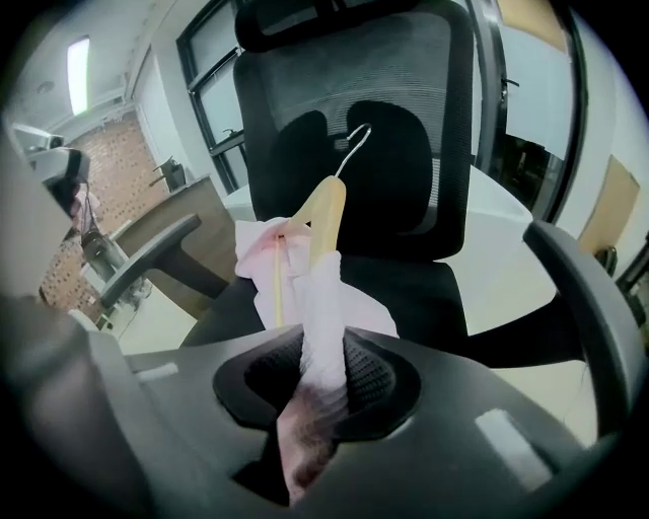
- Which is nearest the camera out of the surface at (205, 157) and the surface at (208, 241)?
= surface at (208, 241)
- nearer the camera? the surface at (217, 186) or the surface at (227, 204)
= surface at (227, 204)
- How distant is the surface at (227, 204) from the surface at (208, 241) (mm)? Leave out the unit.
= 218
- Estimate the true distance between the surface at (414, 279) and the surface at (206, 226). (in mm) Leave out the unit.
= 793
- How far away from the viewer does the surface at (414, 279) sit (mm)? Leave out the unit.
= 242
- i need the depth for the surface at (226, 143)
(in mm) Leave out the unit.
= 1264
